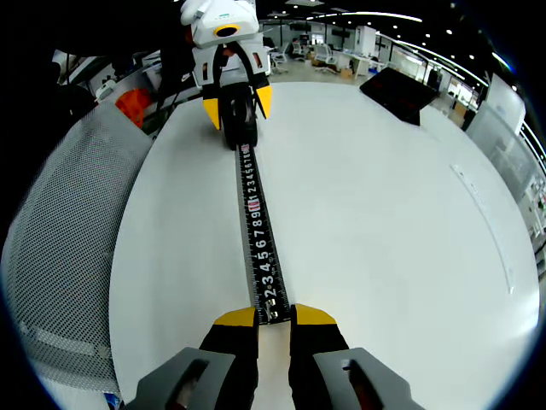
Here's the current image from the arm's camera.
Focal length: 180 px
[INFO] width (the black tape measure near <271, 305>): 2.6 centimeters
